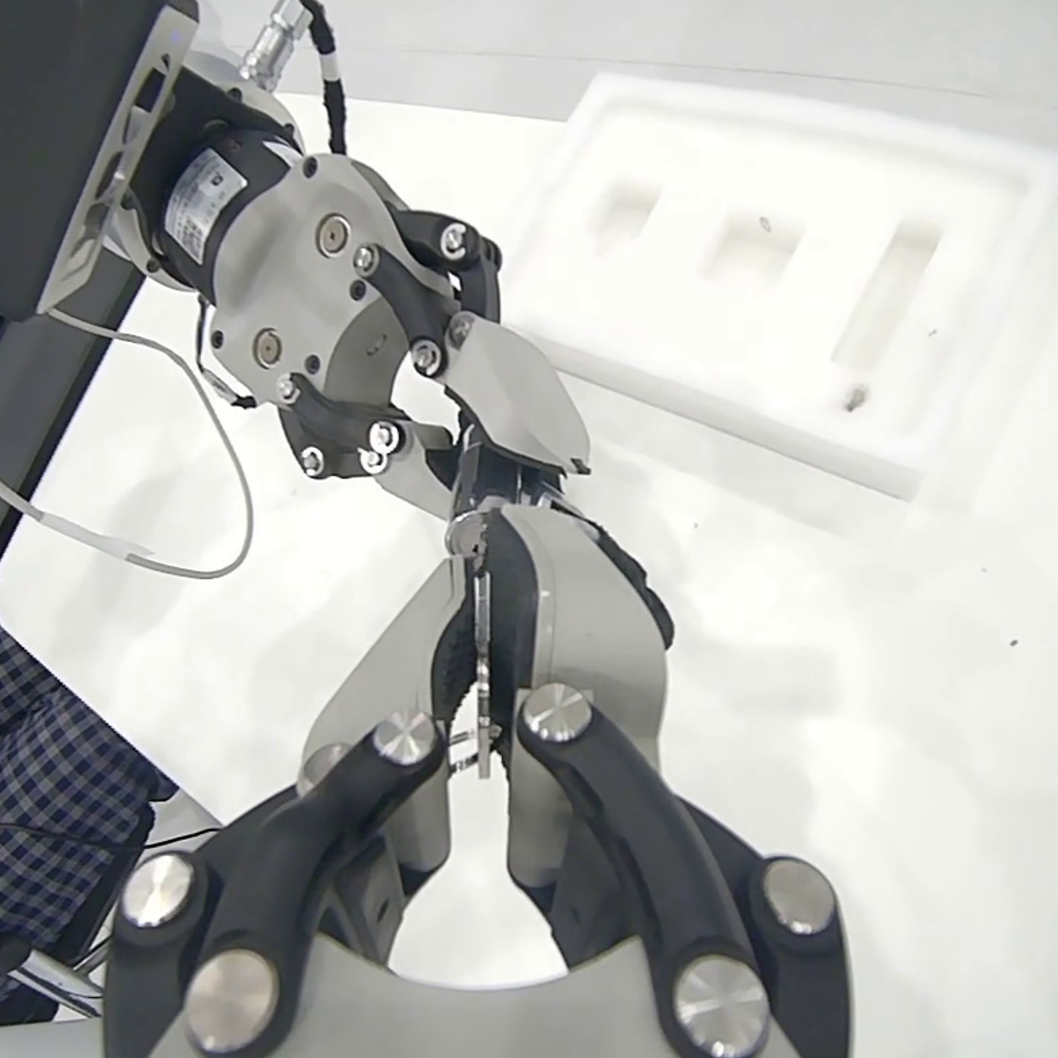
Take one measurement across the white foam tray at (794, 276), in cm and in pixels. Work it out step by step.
True span ≈ 21.0 cm
Opposite edges: (706, 423), (825, 104)
Span in pixels = sqrt((825 - 706)^2 + (423 - 104)^2) = 340 px
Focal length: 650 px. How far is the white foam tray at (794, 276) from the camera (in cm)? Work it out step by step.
Depth = focal length * true span / span in pixels = 650 * 21.0 / 340 = 40.1 cm
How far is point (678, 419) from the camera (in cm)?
41.3
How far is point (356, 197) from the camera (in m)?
0.173
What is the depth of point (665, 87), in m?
0.419
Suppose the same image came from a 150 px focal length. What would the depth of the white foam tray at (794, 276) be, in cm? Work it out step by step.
Depth = focal length * true span / span in pixels = 150 * 21.0 / 340 = 9.3 cm
